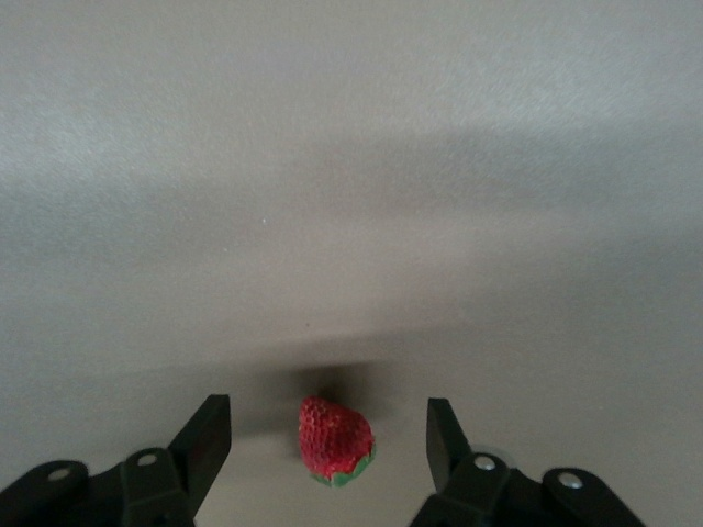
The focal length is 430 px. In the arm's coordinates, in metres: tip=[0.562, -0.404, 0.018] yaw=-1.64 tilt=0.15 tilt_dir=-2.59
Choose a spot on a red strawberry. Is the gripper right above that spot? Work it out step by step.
Red strawberry: pixel (337, 447)
Going straight down, the gripper lands at: (327, 416)
Gap right in the picture ≈ 0.003 m
Gap up in the picture ≈ -0.011 m
Picture right, in the arm's axes = (cos(yaw), sin(yaw)) = (cos(-1.64), sin(-1.64)) = (-0.069, -0.998)
Picture up, in the arm's axes = (-sin(yaw), cos(yaw)) = (0.998, -0.069)
Move = gap right · picture right + gap up · picture up = 0.003 · (-0.069, -0.998) + (-0.011) · (0.998, -0.069) = (-0.011, -0.002) m
Target = tip + move = (0.562, -0.404) + (-0.011, -0.002) = (0.551, -0.406) m
Distance to move = √((-0.011)² + (-0.002)²) = 0.011 m
Lined up (within 0.02 m)? 0.011 < 0.02, so yes
